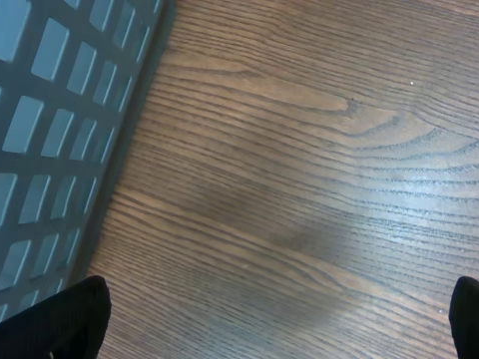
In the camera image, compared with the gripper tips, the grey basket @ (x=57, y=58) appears higher.
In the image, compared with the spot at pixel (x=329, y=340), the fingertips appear higher.
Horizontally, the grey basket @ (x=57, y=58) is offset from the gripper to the left.
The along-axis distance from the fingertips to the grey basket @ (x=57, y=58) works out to 9 centimetres.
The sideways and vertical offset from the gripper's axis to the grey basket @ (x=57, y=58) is 10 centimetres to the left and 6 centimetres up.
